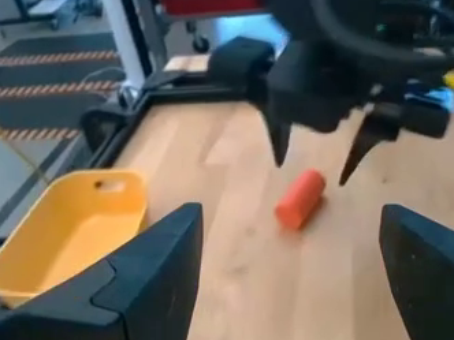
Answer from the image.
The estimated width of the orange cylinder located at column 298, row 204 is three centimetres.
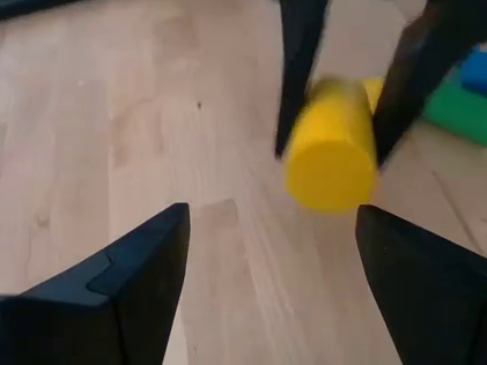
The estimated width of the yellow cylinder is three centimetres.
